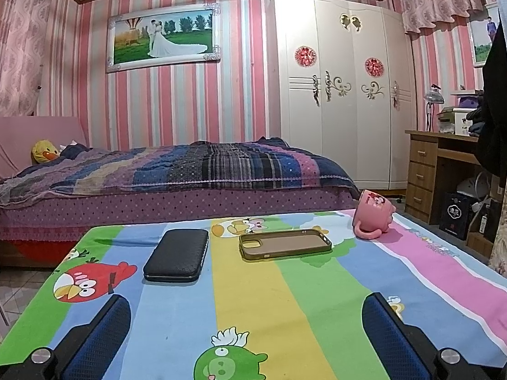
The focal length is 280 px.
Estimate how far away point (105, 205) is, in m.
1.20
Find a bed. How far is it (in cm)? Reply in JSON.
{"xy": [171, 183], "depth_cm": 120.4}
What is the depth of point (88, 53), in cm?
260.8
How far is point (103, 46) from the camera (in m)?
2.62
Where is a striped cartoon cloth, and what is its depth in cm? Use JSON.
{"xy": [245, 293], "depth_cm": 35.0}
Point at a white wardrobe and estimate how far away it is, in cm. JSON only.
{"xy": [341, 87], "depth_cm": 246.0}
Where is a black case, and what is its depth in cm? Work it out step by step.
Position in the image: (176, 255)
Endpoints: (151, 254), (205, 256)
Size in pixels = sqrt((205 - 151)^2 + (256 - 254)^2) = 54 px
Real size ≈ 8.4 cm
Depth = focal length * real size / size in pixels = 280 * 8.4 / 54 = 43.6 cm
